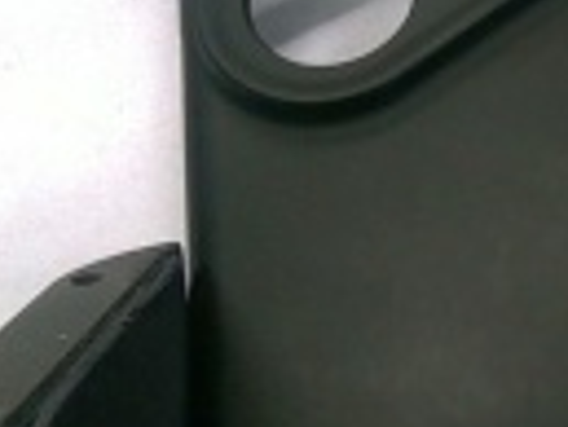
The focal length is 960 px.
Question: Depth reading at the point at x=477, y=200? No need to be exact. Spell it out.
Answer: nine centimetres

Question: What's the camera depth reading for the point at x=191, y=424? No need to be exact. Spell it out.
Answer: nine centimetres

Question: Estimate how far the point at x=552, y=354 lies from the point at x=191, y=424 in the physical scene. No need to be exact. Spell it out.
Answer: three centimetres

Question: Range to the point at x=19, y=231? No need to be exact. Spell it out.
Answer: eleven centimetres

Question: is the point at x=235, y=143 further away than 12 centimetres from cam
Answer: no

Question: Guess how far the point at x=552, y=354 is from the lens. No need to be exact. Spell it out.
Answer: eight centimetres

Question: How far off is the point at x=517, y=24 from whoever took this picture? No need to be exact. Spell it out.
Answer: nine centimetres

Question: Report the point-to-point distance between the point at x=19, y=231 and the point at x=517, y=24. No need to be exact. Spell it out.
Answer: six centimetres

